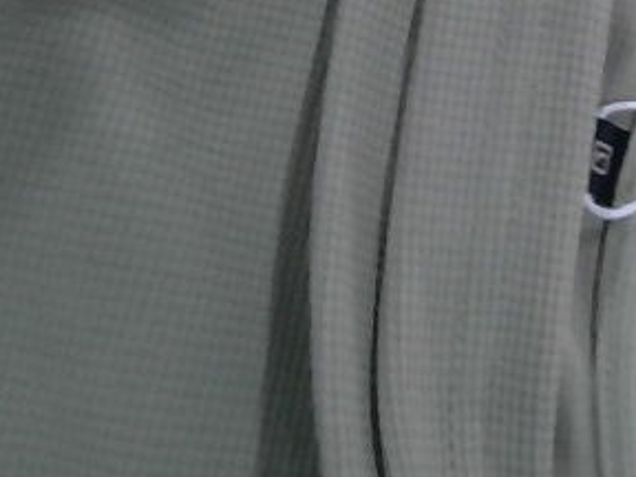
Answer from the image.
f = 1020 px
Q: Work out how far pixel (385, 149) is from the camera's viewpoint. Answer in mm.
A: Approximately 171 mm.
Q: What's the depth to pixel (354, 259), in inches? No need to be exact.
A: That's 7 in.
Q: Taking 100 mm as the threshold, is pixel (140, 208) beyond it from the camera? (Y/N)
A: Y
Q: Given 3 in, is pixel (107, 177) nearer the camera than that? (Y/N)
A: N
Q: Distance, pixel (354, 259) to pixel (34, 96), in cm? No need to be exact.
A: 6 cm or so.
